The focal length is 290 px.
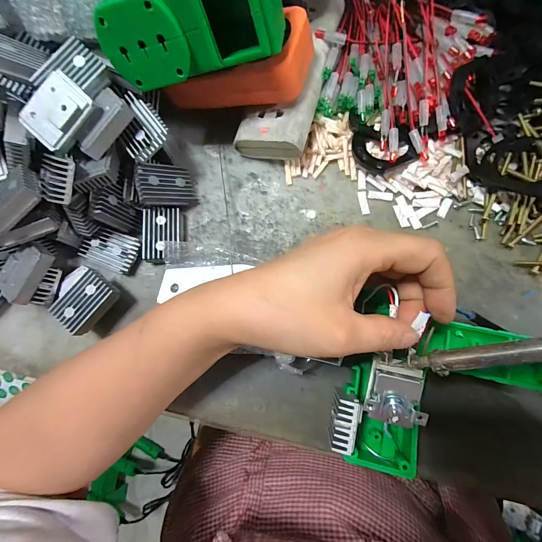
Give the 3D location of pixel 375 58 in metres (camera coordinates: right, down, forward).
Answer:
(0.088, -0.178, 0.243)

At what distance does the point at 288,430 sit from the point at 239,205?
0.625 feet

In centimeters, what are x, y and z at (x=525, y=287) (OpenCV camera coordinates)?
(20.2, 1.3, 23.1)

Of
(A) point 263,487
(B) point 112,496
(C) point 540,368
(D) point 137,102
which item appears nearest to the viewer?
(C) point 540,368

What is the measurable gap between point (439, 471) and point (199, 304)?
212mm

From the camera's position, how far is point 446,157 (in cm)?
24.4

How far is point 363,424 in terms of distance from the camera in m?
0.22

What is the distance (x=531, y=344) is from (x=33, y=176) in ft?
1.09

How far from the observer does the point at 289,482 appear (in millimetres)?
305

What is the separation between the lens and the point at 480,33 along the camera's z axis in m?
0.23

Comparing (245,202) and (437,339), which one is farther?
(245,202)

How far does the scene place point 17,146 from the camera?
204 millimetres

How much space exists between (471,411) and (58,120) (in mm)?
358

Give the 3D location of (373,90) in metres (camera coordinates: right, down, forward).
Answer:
(0.088, -0.155, 0.249)

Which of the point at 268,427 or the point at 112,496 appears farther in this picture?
the point at 112,496

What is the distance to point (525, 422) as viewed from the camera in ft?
0.70

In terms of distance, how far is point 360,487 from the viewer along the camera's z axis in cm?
29.9

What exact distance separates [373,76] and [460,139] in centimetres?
9.1

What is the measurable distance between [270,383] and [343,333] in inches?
4.46

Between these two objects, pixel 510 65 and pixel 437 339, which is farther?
pixel 510 65

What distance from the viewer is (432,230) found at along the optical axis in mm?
247

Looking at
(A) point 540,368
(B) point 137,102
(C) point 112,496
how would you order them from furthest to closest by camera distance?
(C) point 112,496
(B) point 137,102
(A) point 540,368

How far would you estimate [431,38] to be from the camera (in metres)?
0.23
